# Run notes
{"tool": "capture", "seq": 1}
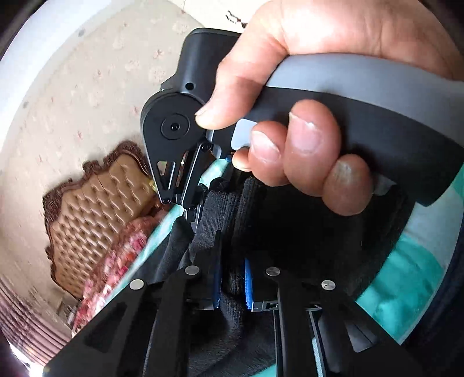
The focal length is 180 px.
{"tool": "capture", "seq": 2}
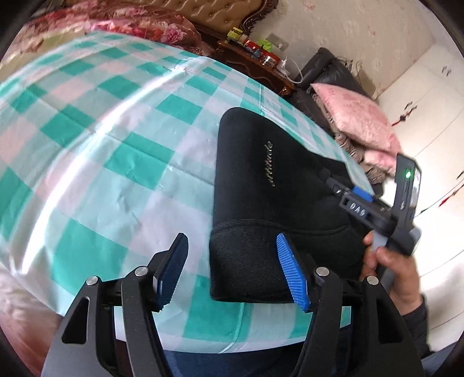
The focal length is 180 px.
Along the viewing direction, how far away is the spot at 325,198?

23 centimeters

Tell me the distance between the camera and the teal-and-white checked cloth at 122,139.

16 centimeters

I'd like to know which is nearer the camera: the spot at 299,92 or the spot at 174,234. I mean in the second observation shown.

the spot at 174,234

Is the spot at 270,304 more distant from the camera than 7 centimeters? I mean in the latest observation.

yes

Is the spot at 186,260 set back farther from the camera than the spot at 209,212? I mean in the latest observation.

no

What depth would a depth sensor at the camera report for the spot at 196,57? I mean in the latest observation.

42 centimeters

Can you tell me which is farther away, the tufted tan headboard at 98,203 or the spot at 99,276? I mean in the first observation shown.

the tufted tan headboard at 98,203

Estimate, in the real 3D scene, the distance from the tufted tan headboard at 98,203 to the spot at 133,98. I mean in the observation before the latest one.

103 centimeters

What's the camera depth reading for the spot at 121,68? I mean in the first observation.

117 centimeters

